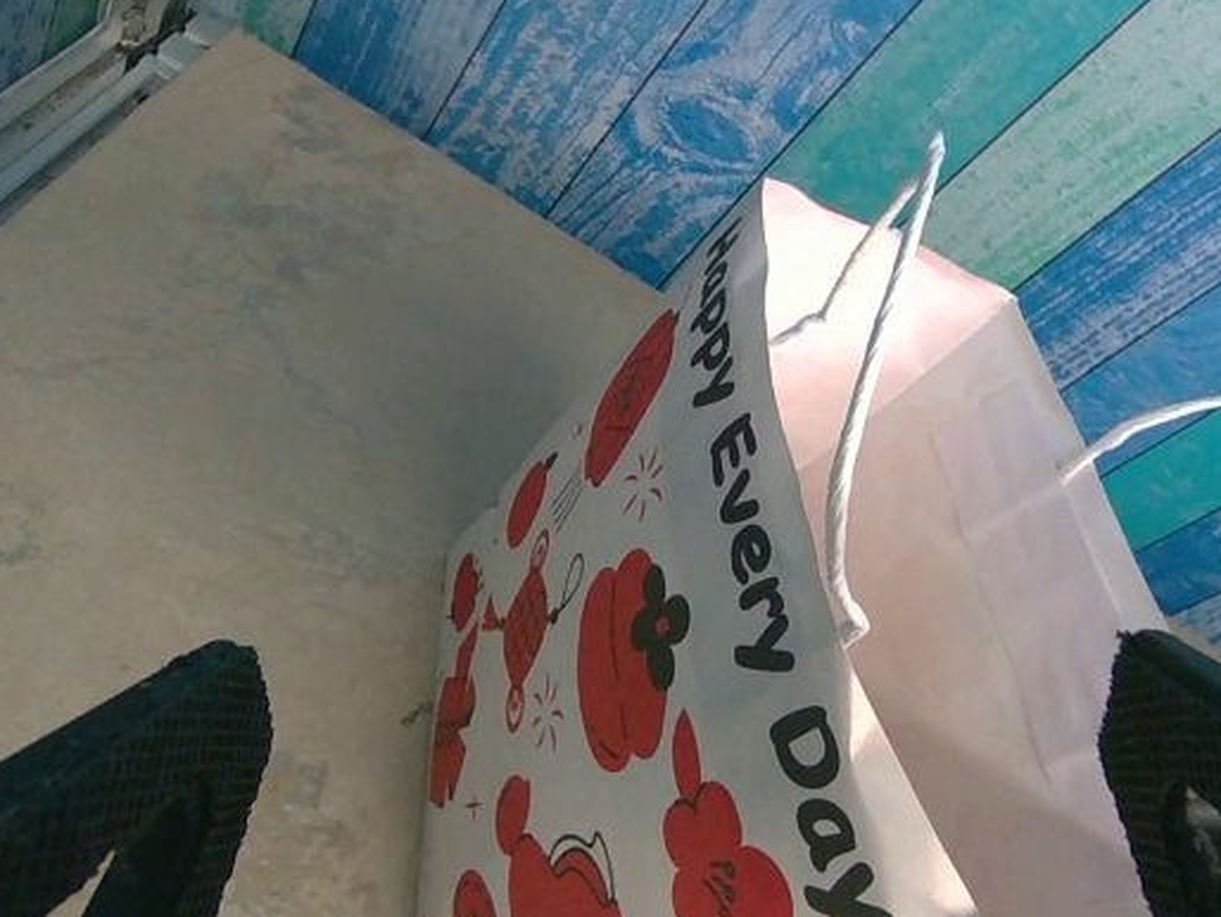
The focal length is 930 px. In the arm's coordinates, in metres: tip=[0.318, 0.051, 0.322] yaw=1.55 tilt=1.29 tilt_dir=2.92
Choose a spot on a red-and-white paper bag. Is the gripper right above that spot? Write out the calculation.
Red-and-white paper bag: pixel (913, 578)
Where the gripper would land: below the picture
Error right in the picture ≈ 0.183 m
Error up in the picture ≈ 0.131 m
Picture right, in the arm's axes = (cos(yaw), sin(yaw)) = (cos(1.55), sin(1.55)) = (0.021, 1.000)
Picture up, in the arm's axes = (-sin(yaw), cos(yaw)) = (-1.000, 0.021)
Move = error right * picture right + error up * picture up = 0.183 * (0.021, 1.000) + 0.131 * (-1.000, 0.021) = (-0.127, 0.186) m
Target = tip + move = (0.318, 0.051) + (-0.127, 0.186) = (0.191, 0.237) m
Length of the move = sqrt((-0.127)^2 + 0.186^2) = 0.225 m
Lined up (within 0.02 m)? 0.225 >= 0.02, so no
